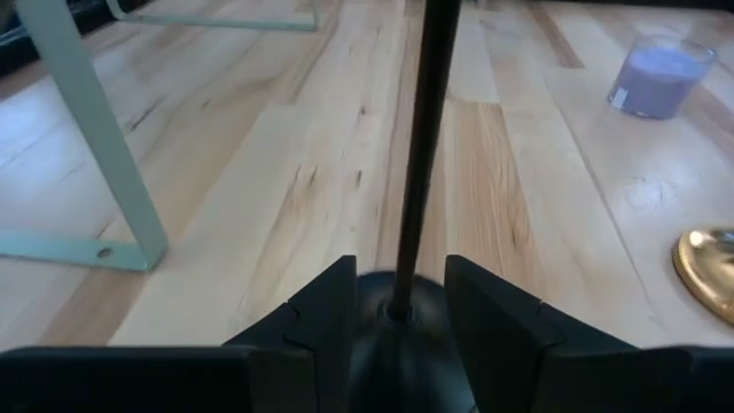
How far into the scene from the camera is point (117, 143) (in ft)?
0.440

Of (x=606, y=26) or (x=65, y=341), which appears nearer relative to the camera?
(x=65, y=341)

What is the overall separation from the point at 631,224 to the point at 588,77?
0.616 feet

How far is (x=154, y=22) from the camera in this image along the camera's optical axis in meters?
0.411

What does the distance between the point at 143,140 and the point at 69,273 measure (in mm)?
108

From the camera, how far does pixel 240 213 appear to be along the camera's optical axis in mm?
197

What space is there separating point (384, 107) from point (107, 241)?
0.644 ft

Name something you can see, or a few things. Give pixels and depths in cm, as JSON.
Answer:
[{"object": "slim stem", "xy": [419, 149], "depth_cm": 7.8}]

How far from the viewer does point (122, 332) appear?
14.7 cm

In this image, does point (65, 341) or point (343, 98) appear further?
point (343, 98)

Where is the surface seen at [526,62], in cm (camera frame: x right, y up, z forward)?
(14.7, 13.8, 34.5)

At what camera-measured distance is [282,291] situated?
162 mm

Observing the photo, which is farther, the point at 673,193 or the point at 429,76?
the point at 673,193

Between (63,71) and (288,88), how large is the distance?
0.657ft

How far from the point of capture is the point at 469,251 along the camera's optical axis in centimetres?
18.0

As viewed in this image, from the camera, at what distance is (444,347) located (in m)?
0.127

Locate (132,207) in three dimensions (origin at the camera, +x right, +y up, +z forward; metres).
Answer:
(-0.095, 0.001, 0.148)

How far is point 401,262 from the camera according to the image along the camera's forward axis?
101 mm
